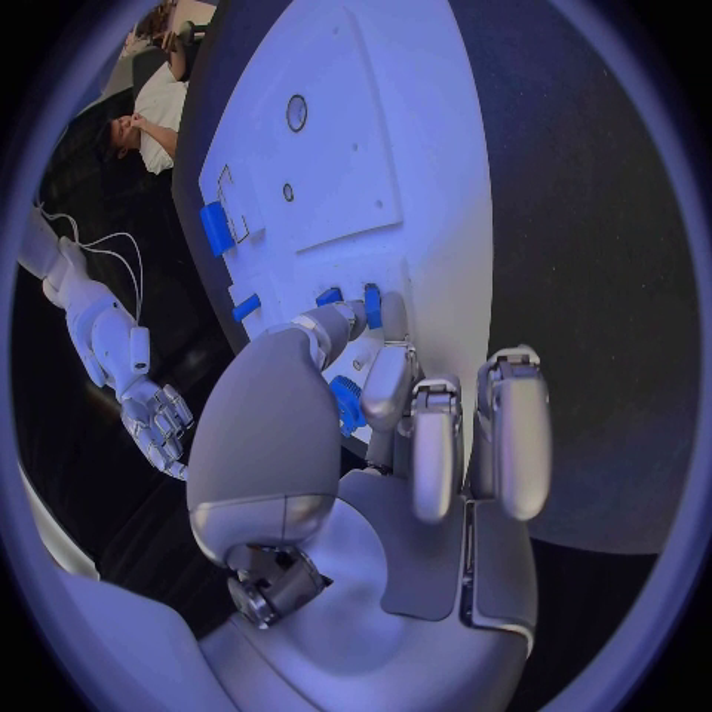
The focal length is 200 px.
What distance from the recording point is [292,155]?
11.7 cm

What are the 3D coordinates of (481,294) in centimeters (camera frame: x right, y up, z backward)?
(7.1, 2.9, -10.3)

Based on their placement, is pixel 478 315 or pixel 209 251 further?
pixel 209 251

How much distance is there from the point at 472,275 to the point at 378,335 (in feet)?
0.283

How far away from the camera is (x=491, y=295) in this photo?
100 millimetres

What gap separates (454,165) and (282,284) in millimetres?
193

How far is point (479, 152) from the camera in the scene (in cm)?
6.8

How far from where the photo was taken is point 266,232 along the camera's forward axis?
7.43 inches

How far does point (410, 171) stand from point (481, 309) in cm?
7.6

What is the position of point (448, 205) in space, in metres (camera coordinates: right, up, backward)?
(0.047, 0.064, -0.090)

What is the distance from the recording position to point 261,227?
0.182 metres

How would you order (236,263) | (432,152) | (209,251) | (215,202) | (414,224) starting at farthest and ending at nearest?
(209,251), (236,263), (215,202), (414,224), (432,152)

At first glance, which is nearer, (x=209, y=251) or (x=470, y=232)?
(x=470, y=232)

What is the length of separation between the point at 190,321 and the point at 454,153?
1198 millimetres

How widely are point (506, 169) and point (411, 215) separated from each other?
57 mm

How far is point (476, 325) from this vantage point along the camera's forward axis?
114 mm

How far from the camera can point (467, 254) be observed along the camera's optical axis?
0.097m

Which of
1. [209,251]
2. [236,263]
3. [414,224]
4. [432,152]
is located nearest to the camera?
[432,152]

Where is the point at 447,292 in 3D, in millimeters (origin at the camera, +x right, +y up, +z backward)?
(54, 31, -116)

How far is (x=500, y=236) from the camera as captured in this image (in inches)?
3.26

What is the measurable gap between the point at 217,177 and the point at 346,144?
0.752 ft

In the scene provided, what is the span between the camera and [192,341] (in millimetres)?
867

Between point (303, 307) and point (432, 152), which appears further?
point (303, 307)
